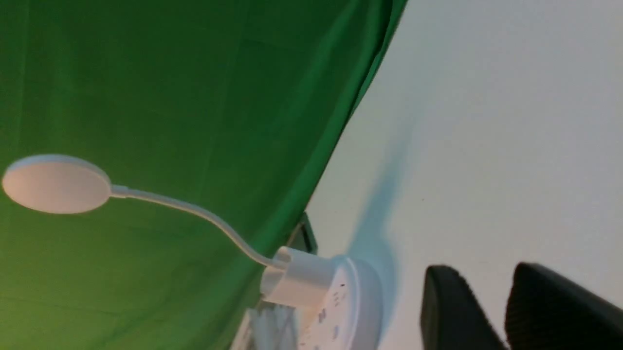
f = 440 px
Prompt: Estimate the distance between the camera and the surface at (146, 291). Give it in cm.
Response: Estimated at 72.4 cm.

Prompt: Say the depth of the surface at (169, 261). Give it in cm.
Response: Roughly 71.0 cm.

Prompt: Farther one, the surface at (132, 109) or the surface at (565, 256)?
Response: That's the surface at (132, 109).

